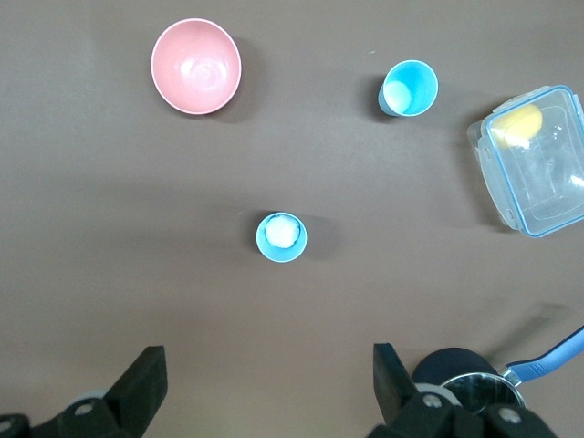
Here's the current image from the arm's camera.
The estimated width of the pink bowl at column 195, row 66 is 0.13 m.
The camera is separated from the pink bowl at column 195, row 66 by 0.55 m.
